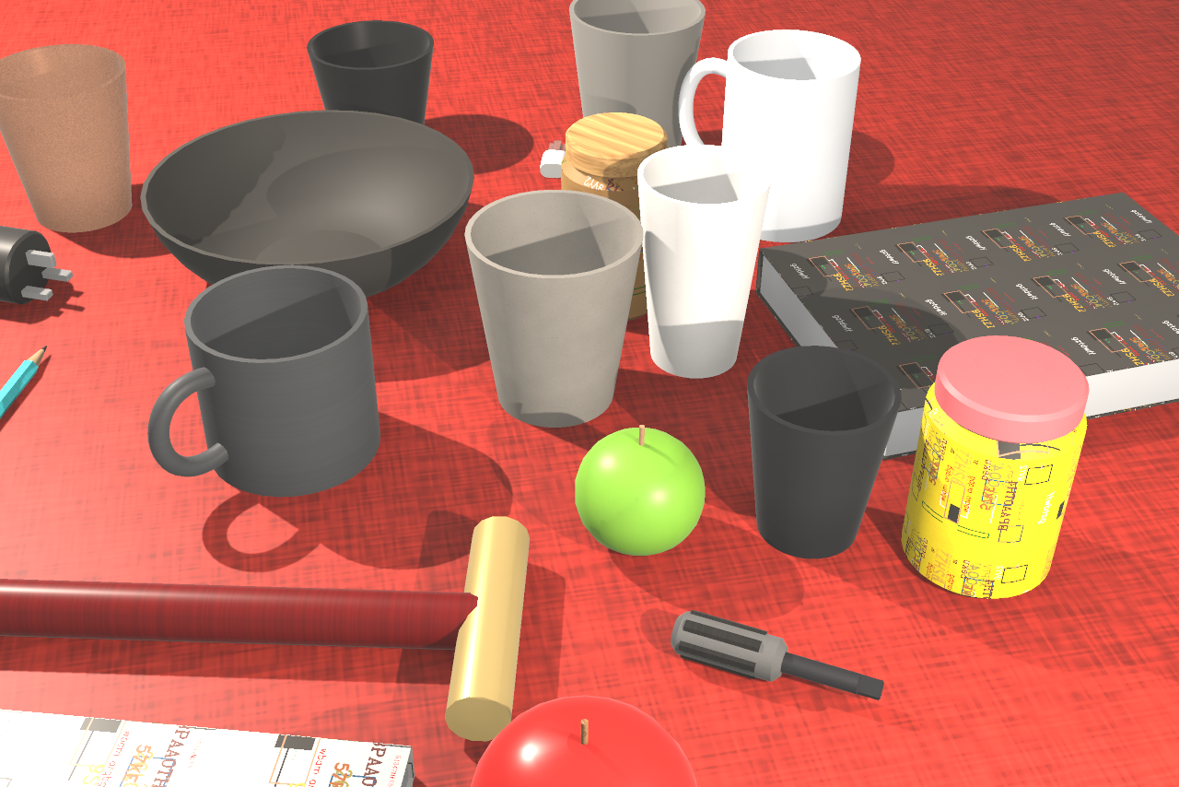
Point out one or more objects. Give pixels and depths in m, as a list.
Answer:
- hammer (317, 619): 0.617 m
- jar (995, 465): 0.609 m

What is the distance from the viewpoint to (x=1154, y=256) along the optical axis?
33.48 inches

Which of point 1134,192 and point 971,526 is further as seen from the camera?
point 1134,192

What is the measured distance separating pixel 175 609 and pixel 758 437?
0.267 metres

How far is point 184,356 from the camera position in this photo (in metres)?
0.814

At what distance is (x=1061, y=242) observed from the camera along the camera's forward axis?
2.830ft

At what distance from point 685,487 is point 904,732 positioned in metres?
0.142

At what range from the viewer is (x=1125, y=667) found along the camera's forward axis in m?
0.626

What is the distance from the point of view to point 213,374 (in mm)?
681

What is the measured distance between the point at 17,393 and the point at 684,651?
0.399 meters

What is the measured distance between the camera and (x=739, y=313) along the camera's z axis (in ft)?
2.569

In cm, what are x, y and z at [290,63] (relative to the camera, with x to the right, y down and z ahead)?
(-23.8, -26.3, 114.8)

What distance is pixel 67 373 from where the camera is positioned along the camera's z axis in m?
0.800

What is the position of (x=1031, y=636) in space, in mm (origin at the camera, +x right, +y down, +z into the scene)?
(197, 108, 641)

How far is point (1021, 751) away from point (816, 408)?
187mm

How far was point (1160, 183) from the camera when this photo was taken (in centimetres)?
99.1

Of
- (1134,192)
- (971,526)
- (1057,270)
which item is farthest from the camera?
(1134,192)

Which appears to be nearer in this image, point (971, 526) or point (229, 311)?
point (971, 526)
